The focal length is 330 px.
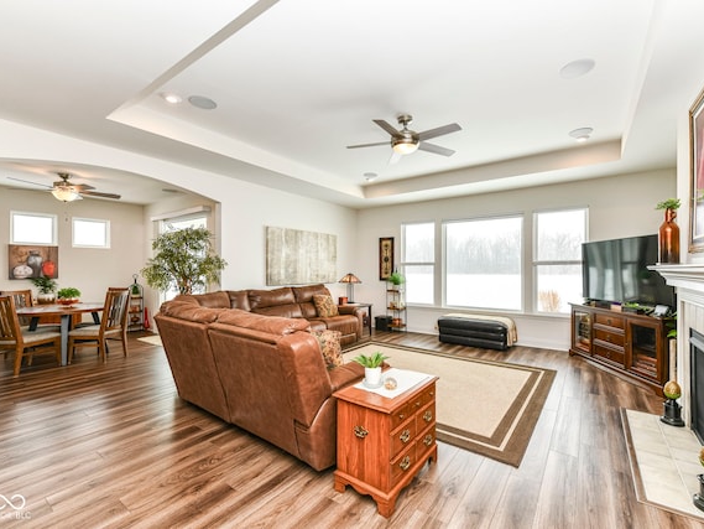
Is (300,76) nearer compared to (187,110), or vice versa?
(300,76)

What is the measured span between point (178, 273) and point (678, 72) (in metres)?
5.54

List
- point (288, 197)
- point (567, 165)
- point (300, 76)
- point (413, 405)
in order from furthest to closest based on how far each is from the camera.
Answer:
point (288, 197) > point (567, 165) > point (300, 76) > point (413, 405)

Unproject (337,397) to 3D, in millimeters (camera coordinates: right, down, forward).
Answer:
(-83, 795, 2014)

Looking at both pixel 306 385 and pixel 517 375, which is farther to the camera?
pixel 517 375

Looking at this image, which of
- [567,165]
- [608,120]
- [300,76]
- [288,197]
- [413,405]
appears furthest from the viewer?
[288,197]

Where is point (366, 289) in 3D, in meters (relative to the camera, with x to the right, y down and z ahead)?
(0.36, 0.56, 7.62)

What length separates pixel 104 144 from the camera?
4000 millimetres

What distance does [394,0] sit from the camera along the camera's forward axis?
201cm

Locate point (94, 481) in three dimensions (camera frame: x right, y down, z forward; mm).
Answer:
(-1606, 1358, 2191)

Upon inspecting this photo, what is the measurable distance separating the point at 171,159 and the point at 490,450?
481 cm

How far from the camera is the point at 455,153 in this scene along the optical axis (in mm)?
4638

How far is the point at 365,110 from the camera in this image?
346cm

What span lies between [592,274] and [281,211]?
5.05 meters

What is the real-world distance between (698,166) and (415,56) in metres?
2.29

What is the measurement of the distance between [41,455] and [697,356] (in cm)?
492

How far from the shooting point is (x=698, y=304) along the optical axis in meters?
2.26

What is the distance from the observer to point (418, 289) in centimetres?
690

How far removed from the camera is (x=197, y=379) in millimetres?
3013

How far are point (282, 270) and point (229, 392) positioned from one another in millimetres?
3563

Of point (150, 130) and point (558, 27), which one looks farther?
point (150, 130)

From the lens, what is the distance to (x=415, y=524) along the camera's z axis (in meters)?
1.74

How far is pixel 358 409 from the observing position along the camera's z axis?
6.31 ft
